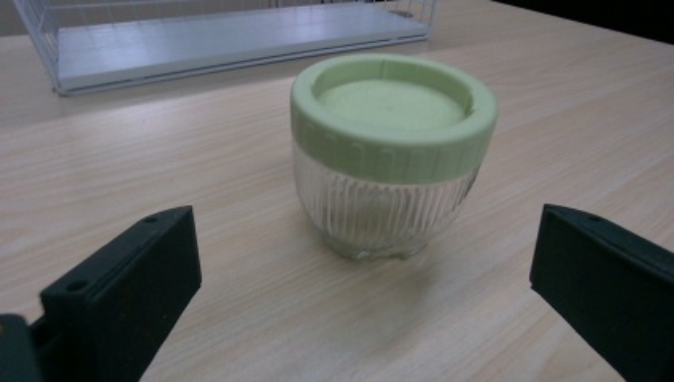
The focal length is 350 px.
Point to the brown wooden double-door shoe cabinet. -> not in view
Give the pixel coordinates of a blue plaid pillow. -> not in frame
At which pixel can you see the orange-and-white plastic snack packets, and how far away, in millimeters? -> not found
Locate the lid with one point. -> 393,109
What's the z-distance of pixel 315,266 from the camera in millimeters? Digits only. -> 156
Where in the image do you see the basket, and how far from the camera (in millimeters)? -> 231,37, 376 mm
